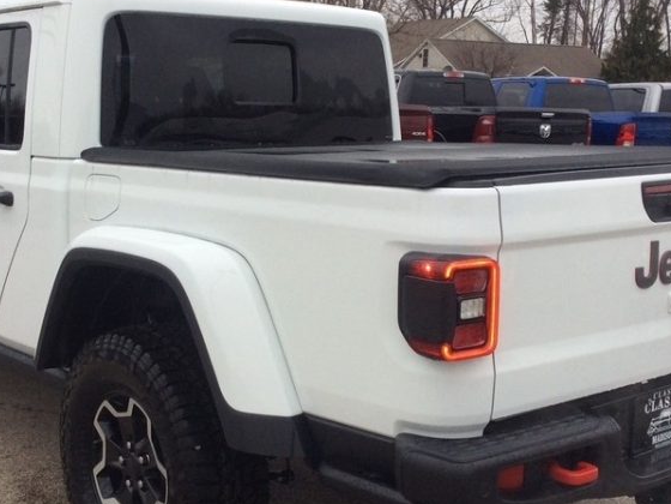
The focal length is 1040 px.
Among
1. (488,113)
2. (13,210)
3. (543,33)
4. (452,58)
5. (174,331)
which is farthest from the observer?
(543,33)

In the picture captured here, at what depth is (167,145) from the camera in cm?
397

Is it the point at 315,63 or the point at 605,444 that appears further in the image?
the point at 315,63

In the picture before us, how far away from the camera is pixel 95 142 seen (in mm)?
3739

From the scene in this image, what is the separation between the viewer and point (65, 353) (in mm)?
3748

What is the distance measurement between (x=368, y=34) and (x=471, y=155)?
1.34 metres

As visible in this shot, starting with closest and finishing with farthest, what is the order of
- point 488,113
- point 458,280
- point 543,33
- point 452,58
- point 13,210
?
point 458,280, point 13,210, point 488,113, point 452,58, point 543,33

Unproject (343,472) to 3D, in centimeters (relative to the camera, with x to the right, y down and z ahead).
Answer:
(2, 61, 286)

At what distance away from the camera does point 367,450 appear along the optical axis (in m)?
2.77

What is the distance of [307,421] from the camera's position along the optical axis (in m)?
2.91

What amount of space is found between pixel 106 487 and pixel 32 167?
1219mm

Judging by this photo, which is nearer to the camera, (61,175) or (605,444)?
(605,444)

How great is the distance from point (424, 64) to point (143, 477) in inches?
2044

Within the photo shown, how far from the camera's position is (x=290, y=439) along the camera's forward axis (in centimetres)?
288

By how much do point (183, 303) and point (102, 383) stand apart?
0.54m

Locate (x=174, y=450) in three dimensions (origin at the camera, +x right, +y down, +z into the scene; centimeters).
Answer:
(-48, 59, 307)

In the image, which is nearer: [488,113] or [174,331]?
[174,331]

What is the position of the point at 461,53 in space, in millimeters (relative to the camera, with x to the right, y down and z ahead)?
(6084, -9563, 50828)

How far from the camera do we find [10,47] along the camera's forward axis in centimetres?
410

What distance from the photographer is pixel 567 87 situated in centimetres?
1627

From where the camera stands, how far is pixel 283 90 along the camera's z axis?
4427mm

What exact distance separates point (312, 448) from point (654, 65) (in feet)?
146

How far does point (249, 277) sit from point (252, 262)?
0.15ft
